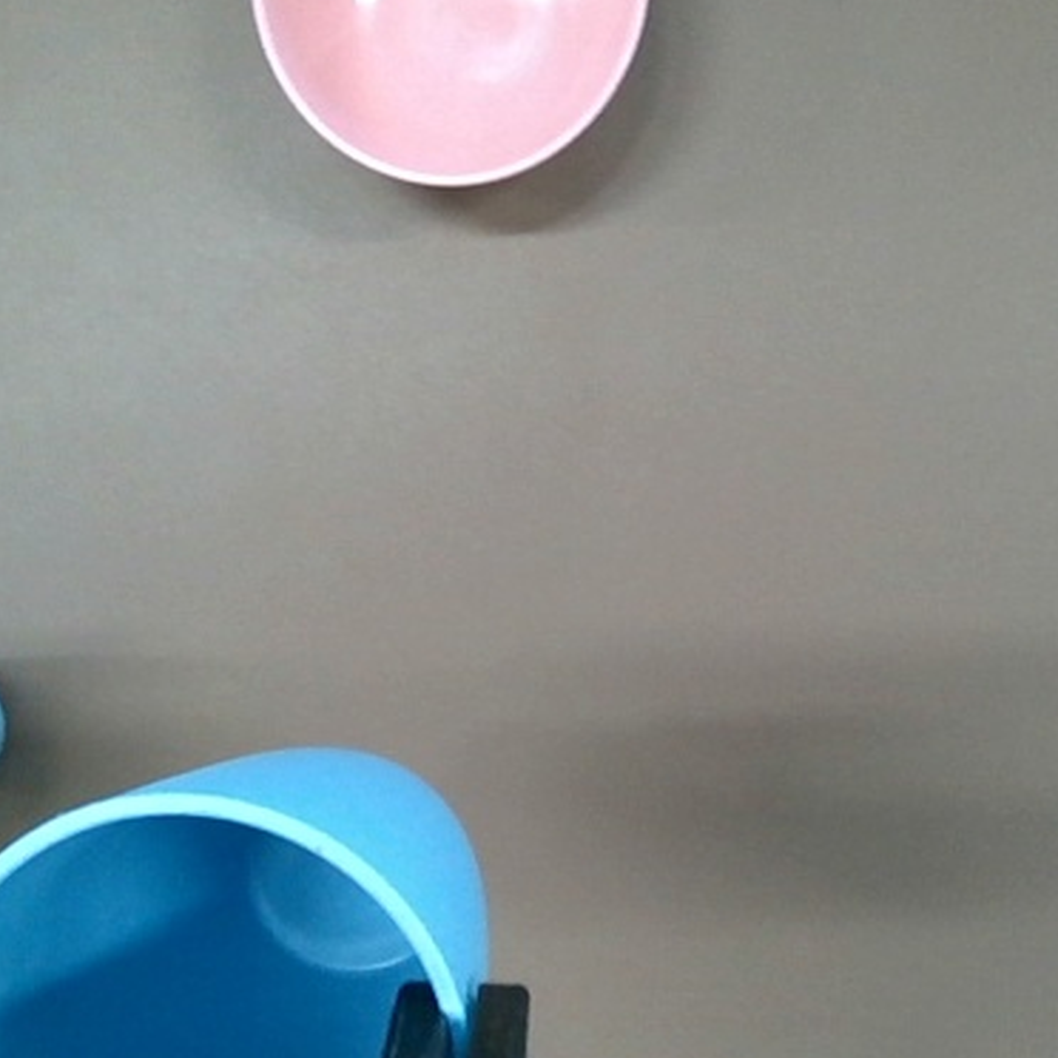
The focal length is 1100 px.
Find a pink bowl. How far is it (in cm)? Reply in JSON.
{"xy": [442, 72], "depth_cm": 41.3}
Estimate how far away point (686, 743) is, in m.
0.476
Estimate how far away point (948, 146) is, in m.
0.424
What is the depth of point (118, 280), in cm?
44.8
